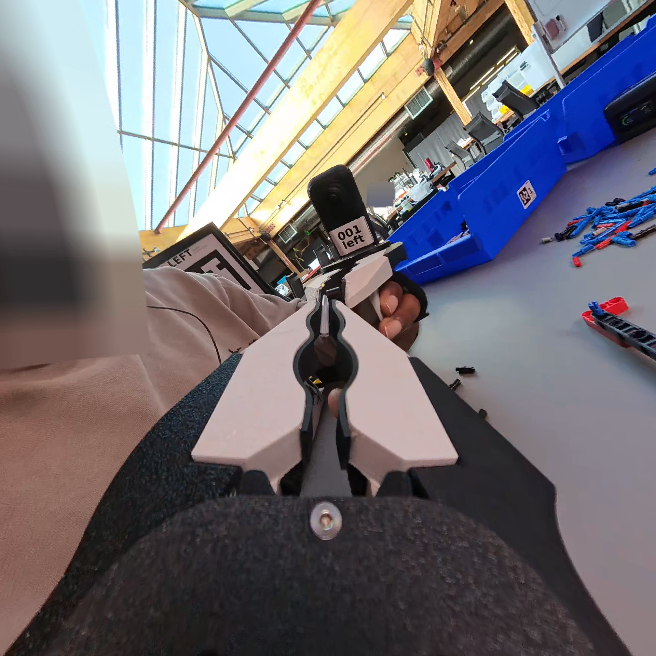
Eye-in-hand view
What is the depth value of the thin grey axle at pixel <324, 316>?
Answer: ~13.0 cm
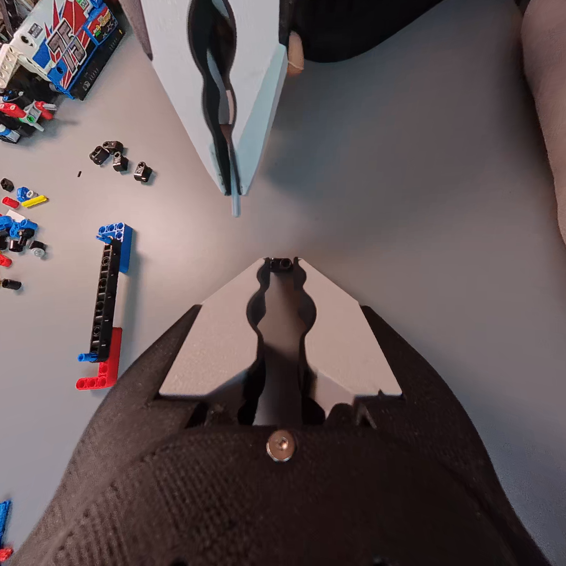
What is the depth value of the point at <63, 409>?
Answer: ~16.1 cm
